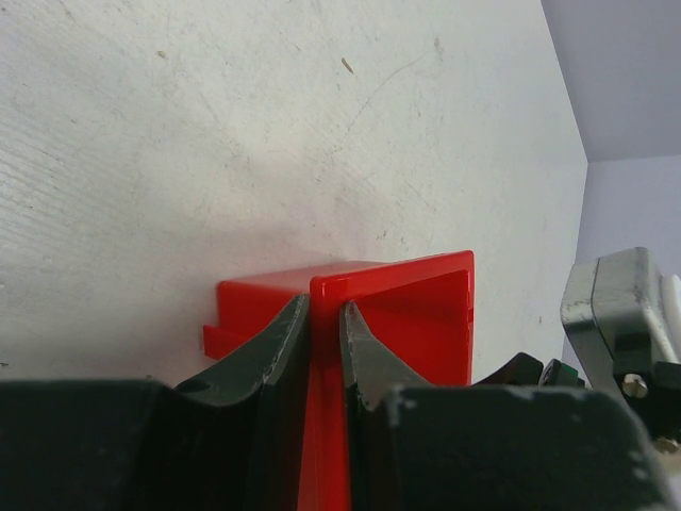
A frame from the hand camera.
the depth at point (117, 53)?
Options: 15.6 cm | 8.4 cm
15.6 cm
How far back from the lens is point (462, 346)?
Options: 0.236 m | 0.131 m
0.236 m
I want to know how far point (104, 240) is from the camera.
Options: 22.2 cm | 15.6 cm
15.6 cm
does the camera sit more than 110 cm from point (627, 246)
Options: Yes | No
No
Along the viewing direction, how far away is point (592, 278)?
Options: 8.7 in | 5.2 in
5.2 in
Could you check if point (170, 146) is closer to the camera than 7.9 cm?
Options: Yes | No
No
